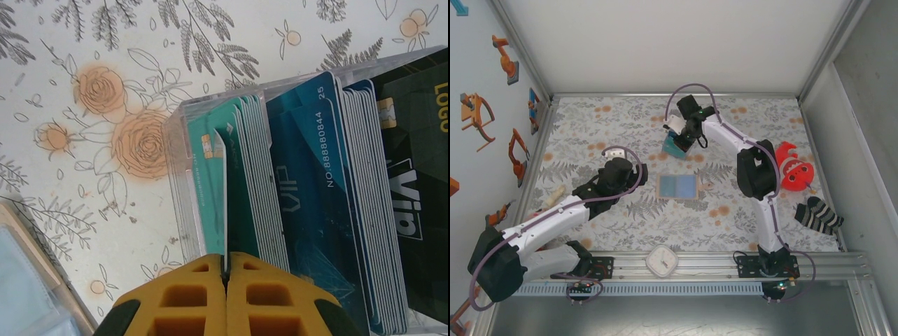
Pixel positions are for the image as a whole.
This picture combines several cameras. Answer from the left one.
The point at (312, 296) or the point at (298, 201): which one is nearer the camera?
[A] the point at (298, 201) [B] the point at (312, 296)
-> B
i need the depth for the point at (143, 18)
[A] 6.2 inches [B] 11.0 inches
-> A
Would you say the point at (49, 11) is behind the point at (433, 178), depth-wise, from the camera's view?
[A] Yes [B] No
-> A
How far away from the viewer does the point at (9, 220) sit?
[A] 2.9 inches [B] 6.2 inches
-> B
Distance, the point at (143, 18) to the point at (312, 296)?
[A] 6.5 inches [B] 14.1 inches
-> A
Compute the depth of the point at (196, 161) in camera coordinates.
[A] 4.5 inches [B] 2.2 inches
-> A
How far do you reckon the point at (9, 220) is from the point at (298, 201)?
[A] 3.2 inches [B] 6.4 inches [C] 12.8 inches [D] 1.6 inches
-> B
